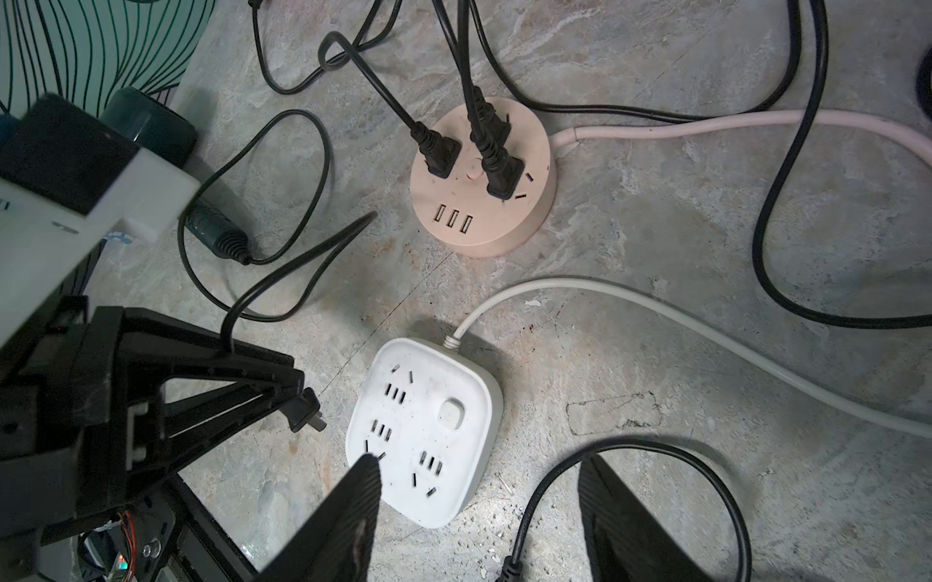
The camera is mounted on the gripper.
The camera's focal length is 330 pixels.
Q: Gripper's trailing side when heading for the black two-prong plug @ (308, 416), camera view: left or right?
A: Right.
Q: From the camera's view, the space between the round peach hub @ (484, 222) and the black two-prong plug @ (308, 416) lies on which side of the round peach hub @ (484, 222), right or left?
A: Left.
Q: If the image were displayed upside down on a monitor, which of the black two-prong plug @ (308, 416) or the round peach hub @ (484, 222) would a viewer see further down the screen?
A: The round peach hub.
